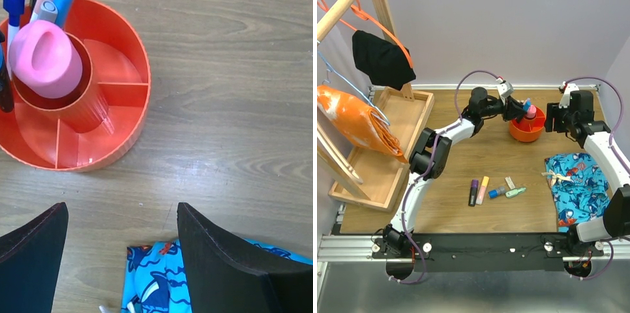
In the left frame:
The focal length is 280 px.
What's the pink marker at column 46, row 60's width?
For the pink marker at column 46, row 60, the width is 1.9 in.

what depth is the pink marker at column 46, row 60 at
The photo places the pink marker at column 46, row 60 at a depth of 6.8 in.

